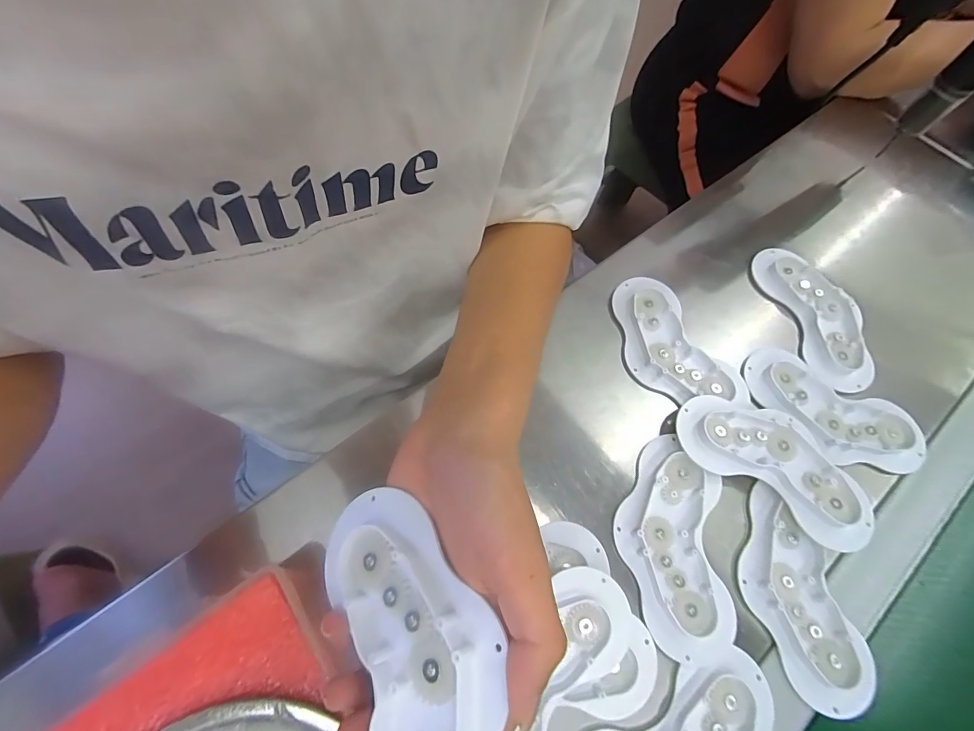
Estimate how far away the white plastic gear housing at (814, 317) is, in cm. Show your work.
Edge pixels: (773, 247), (865, 389)
Physical span ≈ 15.7 cm
Span in the image = sqrt((865 - 773)^2 + (389 - 247)^2) = 169 px
Focal length ≈ 430 px
Depth = focal length * physical span / span in the image = 430 * 15.7 / 169 = 39.9 cm
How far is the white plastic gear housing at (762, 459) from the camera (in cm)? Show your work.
Edge pixels: (680, 407), (873, 532)
Physical span ≈ 17.8 cm
Span in the image = sqrt((873 - 680)^2 + (532 - 407)^2) = 230 px
Depth = focal length * physical span / span in the image = 430 * 17.8 / 230 = 33.3 cm
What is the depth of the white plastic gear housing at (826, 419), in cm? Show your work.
Edge pixels: (743, 371), (923, 461)
Physical span ≈ 17.0 cm
Span in the image = sqrt((923 - 743)^2 + (461 - 371)^2) = 201 px
Depth = focal length * physical span / span in the image = 430 * 17.0 / 201 = 36.4 cm
